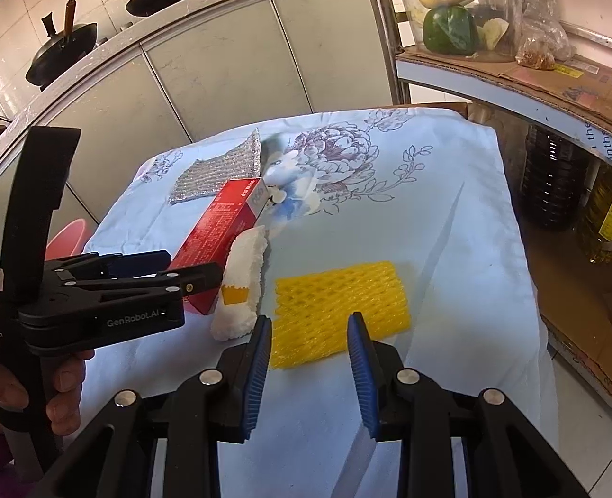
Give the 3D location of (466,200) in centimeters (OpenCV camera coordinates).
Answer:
(12.4, -3.7, 19.9)

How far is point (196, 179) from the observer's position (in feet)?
1.114

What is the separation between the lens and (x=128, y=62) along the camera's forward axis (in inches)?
21.82

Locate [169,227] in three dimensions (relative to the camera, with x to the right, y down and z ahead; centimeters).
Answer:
(-15.6, -2.4, 30.7)

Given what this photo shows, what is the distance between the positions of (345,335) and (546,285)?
0.594 m

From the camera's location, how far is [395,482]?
10.0 cm

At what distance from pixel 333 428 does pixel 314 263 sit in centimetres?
11.6

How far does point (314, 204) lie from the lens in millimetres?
255

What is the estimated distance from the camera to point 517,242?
152mm

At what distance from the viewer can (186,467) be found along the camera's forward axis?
4.5cm

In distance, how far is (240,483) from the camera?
0.383 feet

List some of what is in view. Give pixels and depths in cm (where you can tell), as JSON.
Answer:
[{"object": "red box", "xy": [222, 232], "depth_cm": 23.1}, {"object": "metal shelf", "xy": [526, 103], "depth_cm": 25.5}, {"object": "yellow foam net", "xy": [340, 308]}]

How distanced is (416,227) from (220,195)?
18.0 centimetres

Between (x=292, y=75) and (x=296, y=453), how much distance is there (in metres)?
0.946

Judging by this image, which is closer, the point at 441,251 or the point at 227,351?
the point at 227,351

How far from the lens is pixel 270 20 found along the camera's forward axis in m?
0.665

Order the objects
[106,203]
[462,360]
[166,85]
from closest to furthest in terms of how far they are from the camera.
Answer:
1. [462,360]
2. [166,85]
3. [106,203]

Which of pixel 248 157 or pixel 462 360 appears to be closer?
pixel 462 360
